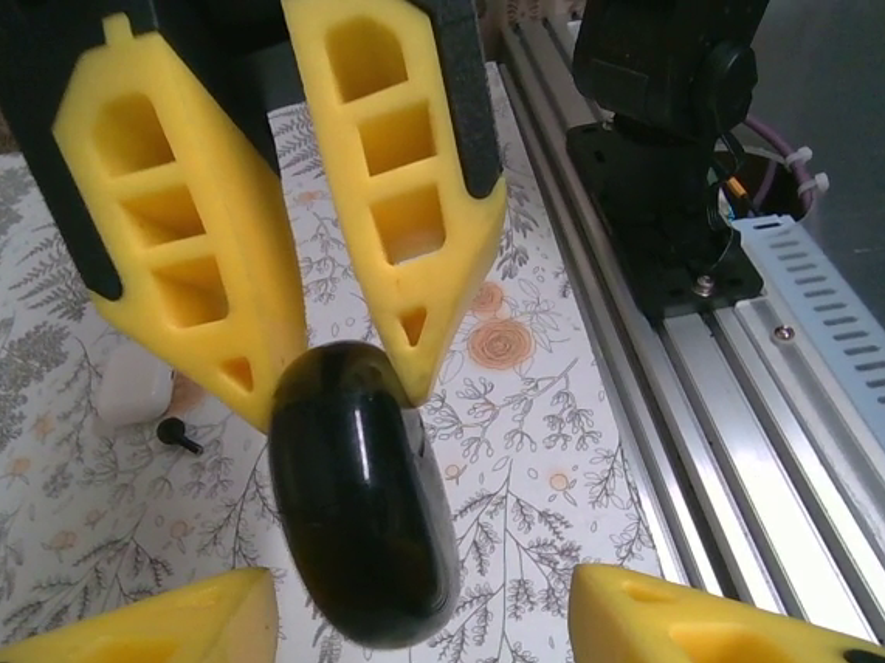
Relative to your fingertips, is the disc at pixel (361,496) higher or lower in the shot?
Higher.
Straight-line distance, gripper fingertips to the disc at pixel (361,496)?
0.9 inches.
